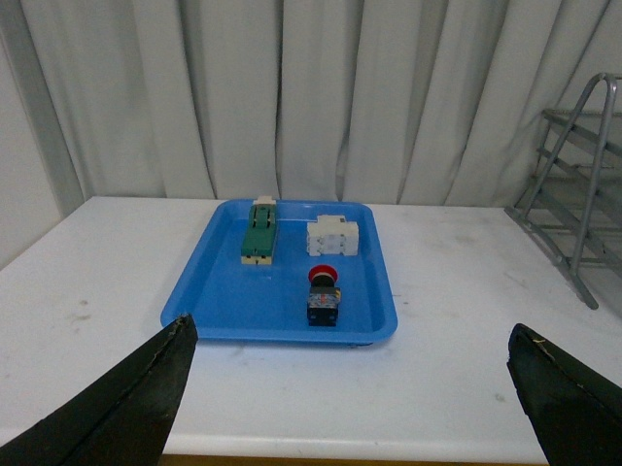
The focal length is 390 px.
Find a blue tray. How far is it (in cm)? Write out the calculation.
Position in the image: (236, 301)
Edge pixels: (185, 267), (386, 274)
Apparent span = √((386 - 185)² + (274 - 267)²) = 201 px
True span ≈ 25.8 cm
Depth = focal length · true span / apparent span = 390 · 25.8 / 201 = 50.1 cm
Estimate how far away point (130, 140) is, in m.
0.66
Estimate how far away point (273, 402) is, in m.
0.37
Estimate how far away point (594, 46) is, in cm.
56.4
